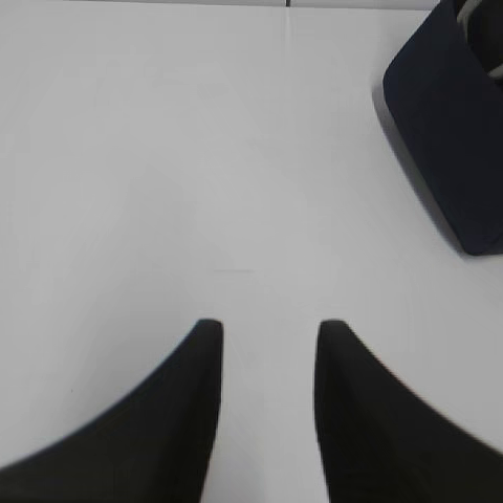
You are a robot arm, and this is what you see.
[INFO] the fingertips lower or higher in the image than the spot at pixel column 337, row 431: higher
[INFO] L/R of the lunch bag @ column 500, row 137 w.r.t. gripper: right
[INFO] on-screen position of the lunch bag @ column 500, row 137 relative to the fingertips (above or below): above
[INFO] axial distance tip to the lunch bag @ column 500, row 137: 29.7 cm
